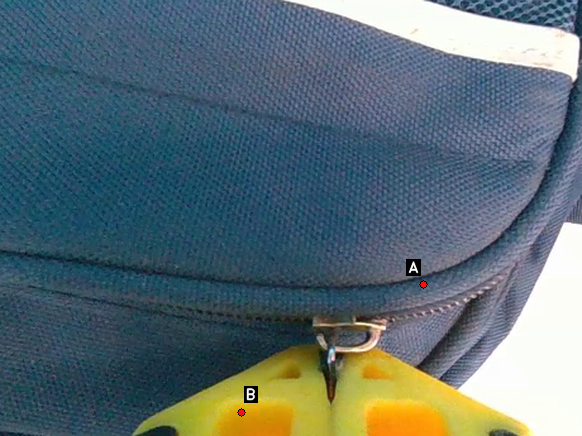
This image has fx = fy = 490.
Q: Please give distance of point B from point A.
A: ~4 centimeters.
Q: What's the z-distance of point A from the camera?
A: ~9 centimeters.
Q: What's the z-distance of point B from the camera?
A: ~7 centimeters.
